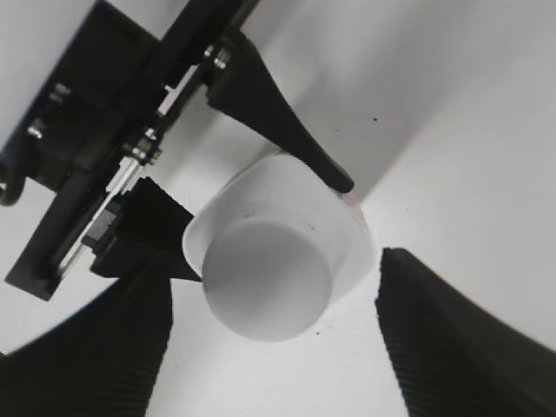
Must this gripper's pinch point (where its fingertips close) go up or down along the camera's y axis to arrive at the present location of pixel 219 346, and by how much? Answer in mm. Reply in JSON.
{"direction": "down", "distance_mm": 72}

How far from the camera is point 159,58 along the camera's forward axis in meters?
0.123

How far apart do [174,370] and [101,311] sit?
217 millimetres

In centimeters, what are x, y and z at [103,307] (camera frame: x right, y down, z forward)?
(-3.6, 2.3, 8.8)

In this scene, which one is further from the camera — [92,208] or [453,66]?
[453,66]

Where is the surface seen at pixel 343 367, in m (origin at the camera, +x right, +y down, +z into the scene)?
(0.039, 0.107, 0.262)

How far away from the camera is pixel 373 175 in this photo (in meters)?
0.233

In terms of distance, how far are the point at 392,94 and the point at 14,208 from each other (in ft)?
0.773

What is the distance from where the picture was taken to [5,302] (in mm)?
287

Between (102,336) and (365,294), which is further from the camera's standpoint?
(365,294)

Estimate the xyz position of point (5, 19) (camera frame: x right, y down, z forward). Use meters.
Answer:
(-0.157, -0.100, 0.246)

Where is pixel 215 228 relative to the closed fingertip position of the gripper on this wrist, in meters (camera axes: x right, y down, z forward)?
(-0.020, -0.014, 0.019)

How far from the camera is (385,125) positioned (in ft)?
0.743

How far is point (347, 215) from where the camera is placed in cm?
13.8

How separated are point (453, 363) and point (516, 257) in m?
0.182

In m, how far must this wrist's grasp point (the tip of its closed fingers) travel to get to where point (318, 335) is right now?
0.153

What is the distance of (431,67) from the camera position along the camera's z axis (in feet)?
0.711

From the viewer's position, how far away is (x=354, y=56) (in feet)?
0.725

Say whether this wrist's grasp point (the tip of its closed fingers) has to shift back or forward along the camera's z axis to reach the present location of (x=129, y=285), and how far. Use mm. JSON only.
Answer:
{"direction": "back", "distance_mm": 25}

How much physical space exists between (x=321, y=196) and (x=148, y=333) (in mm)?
65

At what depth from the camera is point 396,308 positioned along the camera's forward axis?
0.106 meters

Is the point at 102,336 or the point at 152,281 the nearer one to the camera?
the point at 102,336

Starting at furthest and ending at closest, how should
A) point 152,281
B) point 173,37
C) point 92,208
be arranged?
point 92,208 → point 173,37 → point 152,281

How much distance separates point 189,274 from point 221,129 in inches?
4.18

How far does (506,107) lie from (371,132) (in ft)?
0.219

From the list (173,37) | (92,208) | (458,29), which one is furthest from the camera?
(458,29)

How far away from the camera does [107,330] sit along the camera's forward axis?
0.262ft
